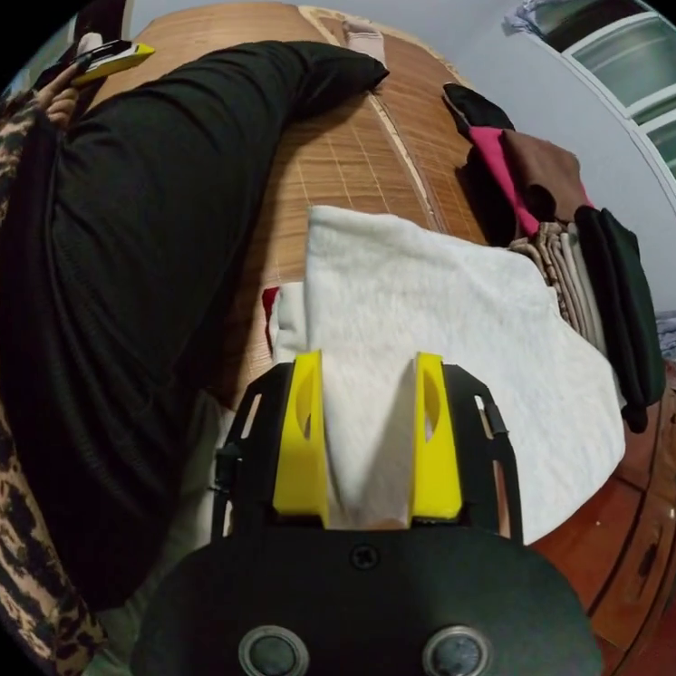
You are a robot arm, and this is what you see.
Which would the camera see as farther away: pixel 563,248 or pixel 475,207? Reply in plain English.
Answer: Pixel 475,207 is further.
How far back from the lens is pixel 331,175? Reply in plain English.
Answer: Roughly 0.380 m from the viewpoint.
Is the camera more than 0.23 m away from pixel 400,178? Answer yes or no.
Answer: yes
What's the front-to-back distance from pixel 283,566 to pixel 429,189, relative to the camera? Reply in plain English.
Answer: 0.424 m farther.
